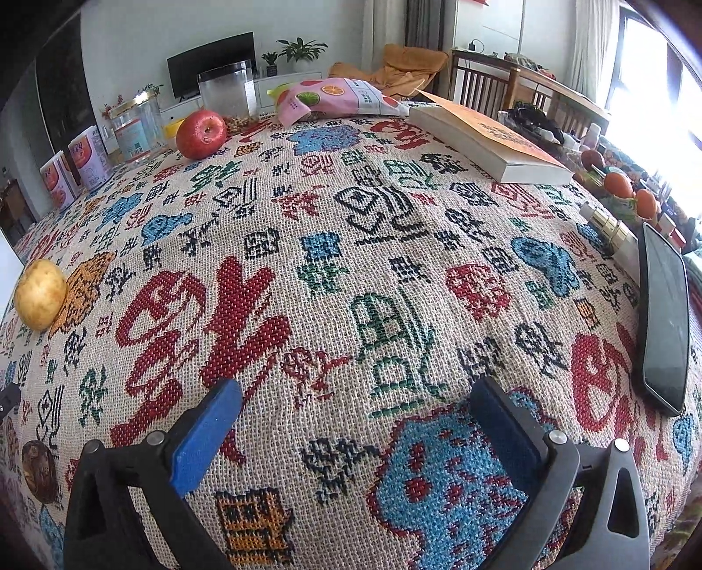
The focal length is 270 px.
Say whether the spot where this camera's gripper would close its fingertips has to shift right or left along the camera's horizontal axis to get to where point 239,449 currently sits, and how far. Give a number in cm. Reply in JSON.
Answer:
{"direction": "left", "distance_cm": 5.0}

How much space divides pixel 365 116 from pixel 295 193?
255 mm

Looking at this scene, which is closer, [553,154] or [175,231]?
[175,231]

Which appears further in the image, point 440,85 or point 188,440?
point 440,85

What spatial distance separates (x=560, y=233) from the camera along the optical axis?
18.3 centimetres

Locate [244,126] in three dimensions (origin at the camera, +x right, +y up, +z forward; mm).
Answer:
(-169, 269, 324)

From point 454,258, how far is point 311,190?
4.35 inches

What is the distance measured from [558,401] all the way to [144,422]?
0.692 feet

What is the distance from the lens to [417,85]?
1.282 metres

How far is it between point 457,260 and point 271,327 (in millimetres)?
114

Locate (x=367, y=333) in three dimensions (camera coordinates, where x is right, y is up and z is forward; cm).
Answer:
(0.6, -1.6, 13.1)

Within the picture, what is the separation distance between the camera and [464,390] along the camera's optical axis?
4.37 inches

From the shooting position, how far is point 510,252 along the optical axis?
0.165m

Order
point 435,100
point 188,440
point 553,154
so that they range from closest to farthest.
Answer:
point 188,440 < point 435,100 < point 553,154

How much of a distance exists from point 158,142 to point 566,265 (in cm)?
57.3

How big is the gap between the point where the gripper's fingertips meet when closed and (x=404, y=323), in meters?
0.035

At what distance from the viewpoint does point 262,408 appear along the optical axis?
0.107m

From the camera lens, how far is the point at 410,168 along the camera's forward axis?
0.756 feet

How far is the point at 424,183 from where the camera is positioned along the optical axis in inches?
8.49

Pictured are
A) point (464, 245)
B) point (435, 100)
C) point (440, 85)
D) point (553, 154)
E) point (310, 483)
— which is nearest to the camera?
point (310, 483)

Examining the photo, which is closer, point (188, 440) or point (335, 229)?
point (188, 440)

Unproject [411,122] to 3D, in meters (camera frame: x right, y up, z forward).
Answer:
(0.083, 0.265, 0.329)

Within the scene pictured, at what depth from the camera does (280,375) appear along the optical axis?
4.60 inches

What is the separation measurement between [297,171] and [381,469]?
0.241 m

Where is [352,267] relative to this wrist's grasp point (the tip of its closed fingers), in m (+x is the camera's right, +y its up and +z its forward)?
(-0.003, 0.056, 0.026)

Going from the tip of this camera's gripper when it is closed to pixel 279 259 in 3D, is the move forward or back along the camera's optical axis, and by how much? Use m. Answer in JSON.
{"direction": "forward", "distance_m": 0.030}

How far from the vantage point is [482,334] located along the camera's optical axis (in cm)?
12.9
